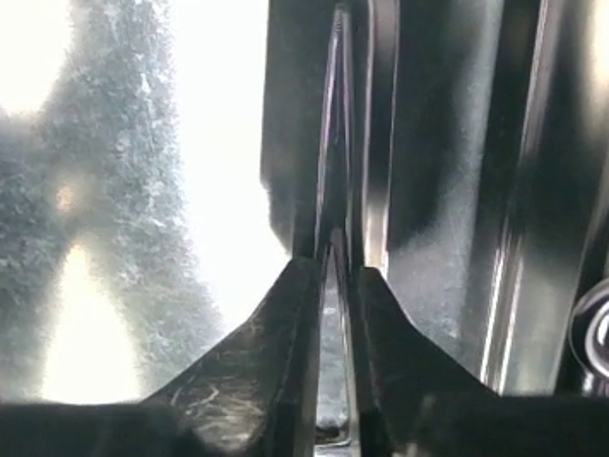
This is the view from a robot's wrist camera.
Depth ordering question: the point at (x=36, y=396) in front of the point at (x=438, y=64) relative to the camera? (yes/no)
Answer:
no
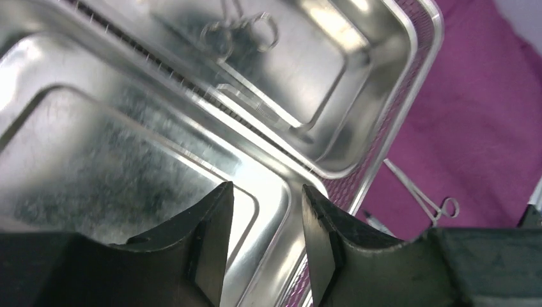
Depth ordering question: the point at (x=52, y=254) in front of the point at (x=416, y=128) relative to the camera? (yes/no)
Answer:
yes
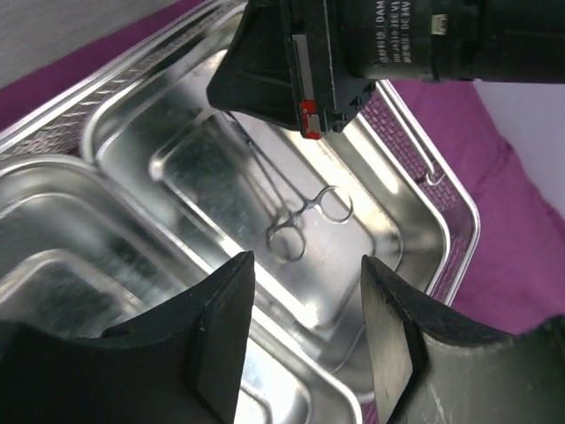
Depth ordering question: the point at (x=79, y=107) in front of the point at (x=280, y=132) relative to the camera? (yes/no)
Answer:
yes
